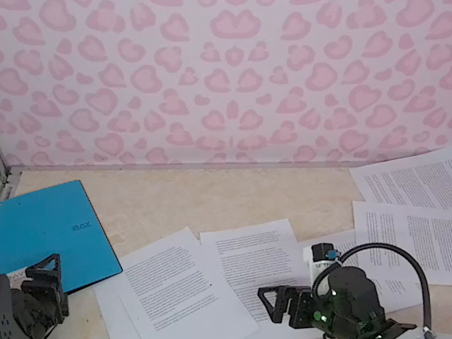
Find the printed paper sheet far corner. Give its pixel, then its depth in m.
(390, 181), 1.206 m
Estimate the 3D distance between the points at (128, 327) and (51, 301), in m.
0.16
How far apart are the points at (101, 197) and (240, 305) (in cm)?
44.8
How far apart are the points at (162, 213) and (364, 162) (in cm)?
54.0
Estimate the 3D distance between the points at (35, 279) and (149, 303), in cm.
22.9
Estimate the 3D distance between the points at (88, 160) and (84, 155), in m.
0.02
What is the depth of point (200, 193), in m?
1.19
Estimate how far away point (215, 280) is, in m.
1.02
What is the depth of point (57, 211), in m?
1.12
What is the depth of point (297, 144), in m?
1.22
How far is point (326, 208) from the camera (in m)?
1.15
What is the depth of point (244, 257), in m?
1.06
